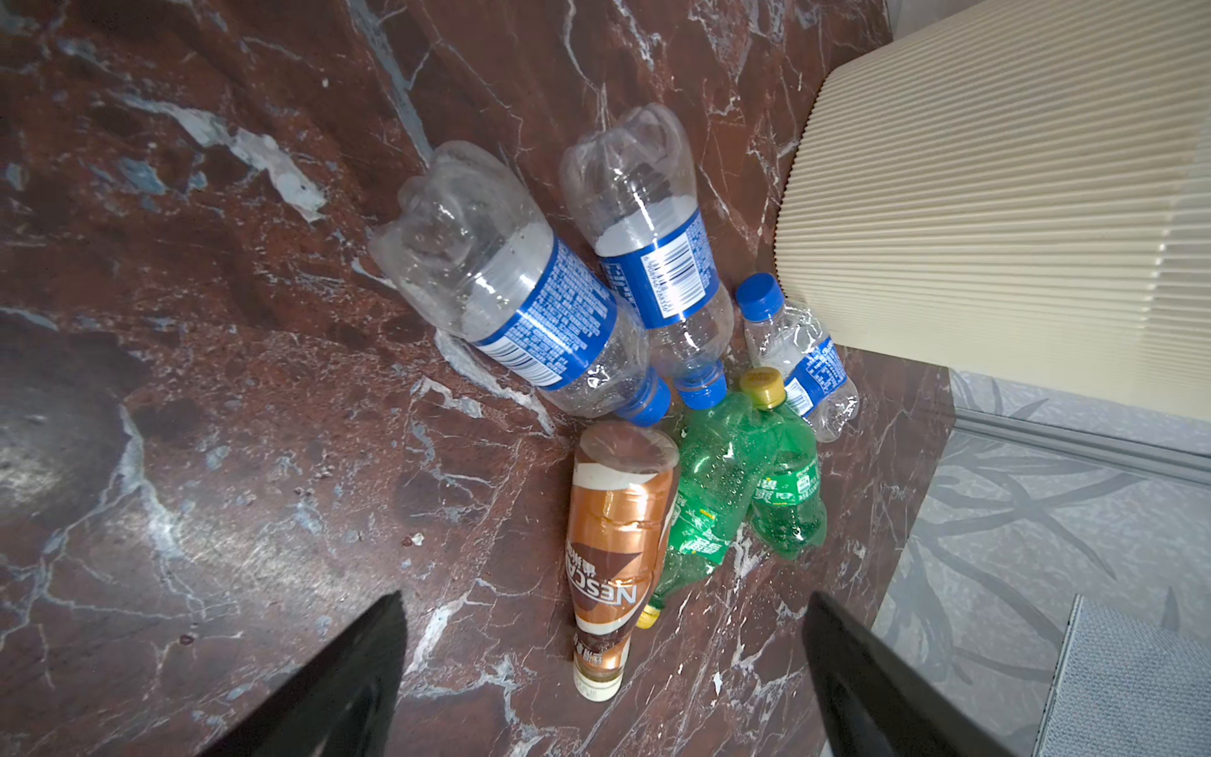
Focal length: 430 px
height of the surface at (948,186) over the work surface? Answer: Measured up from the work surface, the surface at (948,186) is at 113mm.
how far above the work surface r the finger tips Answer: The fingertips are 140mm off the work surface.
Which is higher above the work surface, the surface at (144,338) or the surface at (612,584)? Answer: The one that's higher is the surface at (612,584).
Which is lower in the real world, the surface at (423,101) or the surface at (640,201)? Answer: Of the surface at (423,101) and the surface at (640,201), the surface at (423,101) is lower.
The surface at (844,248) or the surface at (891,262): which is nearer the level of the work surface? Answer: Of the surface at (844,248) and the surface at (891,262), the surface at (844,248) is lower.
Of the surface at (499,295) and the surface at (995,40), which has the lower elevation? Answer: Of the surface at (499,295) and the surface at (995,40), the surface at (499,295) is lower.
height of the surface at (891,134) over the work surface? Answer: Measured up from the work surface, the surface at (891,134) is at 71mm.
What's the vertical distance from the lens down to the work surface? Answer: The camera is 205mm above the work surface.
